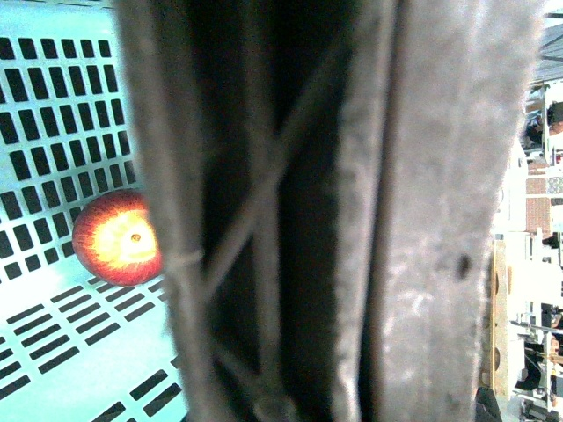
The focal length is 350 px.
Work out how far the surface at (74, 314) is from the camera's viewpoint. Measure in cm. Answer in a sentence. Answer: In this image, the depth of the surface at (74, 314) is roughly 24.9 centimeters.
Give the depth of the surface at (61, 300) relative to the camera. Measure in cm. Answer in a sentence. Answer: From the lens, the surface at (61, 300) is about 25.4 centimeters away.
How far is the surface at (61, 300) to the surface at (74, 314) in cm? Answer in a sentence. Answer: The direct distance between the surface at (61, 300) and the surface at (74, 314) works out to 1.6 centimeters.
